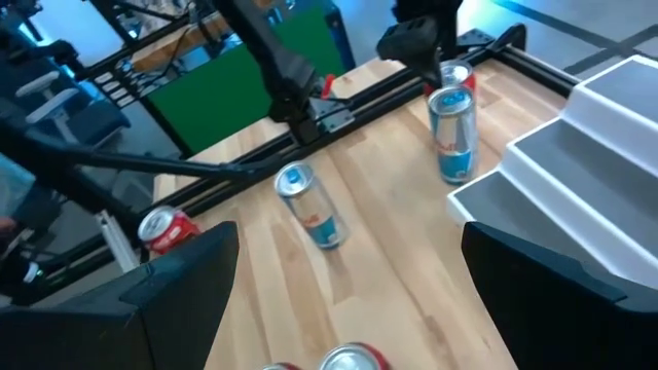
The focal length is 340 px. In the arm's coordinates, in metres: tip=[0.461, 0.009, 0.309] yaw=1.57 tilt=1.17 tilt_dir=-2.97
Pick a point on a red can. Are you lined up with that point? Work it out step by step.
Red can: at (168, 227)
Spot straight below the gripper: below the picture
Gap right in the picture ≈ -0.308 m
Gap up in the picture ≈ 0.207 m
Picture right, in the arm's axes = (cos(yaw), sin(yaw)) = (cos(1.57), sin(1.57)) = (0.001, 1.000)
Picture up, in the arm's axes = (-sin(yaw), cos(yaw)) = (-1.000, 0.001)
Move = gap right · picture right + gap up · picture up = -0.308 · (0.001, 1.000) + 0.207 · (-1.000, 0.001) = (-0.207, -0.308) m
Target = tip + move = (0.461, 0.009) + (-0.207, -0.308) = (0.254, -0.299) m
Distance to move = √((-0.207)² + (-0.308)²) = 0.371 m
Lined up (within 0.02 m)? 0.371 ≥ 0.02, so no
